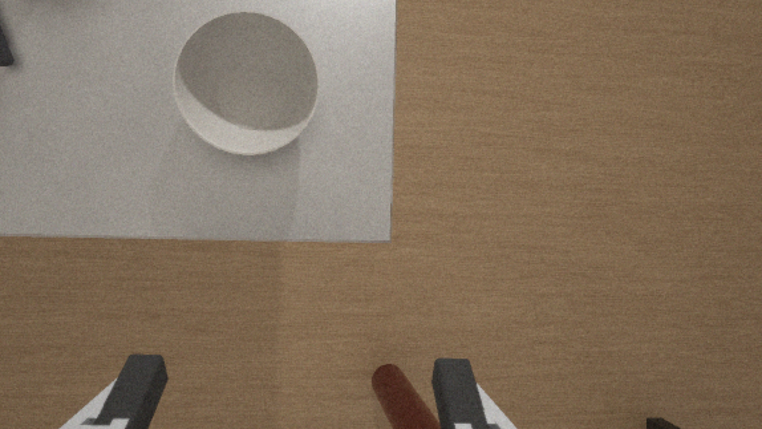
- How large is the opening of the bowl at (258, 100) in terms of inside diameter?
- about 8 centimetres
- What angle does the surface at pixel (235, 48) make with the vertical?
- about 42 deg
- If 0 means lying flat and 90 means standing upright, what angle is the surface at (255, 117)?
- about 0 deg
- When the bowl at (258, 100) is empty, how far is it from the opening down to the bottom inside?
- about 4 centimetres
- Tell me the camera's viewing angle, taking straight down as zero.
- about 12 deg
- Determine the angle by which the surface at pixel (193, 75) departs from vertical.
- about 29 deg
